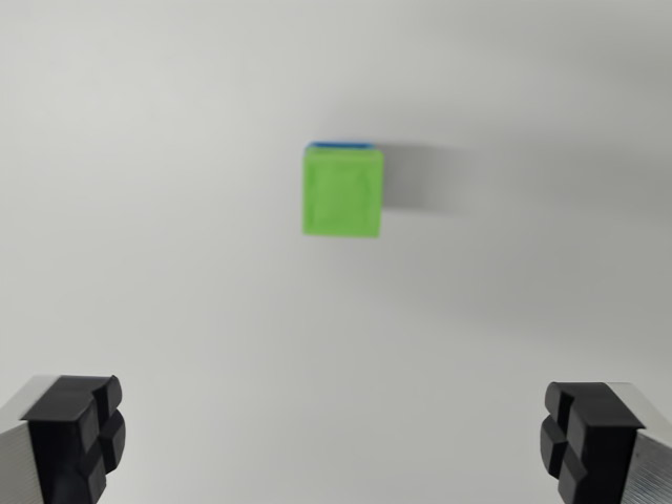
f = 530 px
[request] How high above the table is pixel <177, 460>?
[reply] 0.0 centimeters.
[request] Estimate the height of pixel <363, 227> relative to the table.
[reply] 10.8 centimeters.
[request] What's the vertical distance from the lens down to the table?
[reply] 46.2 centimeters.
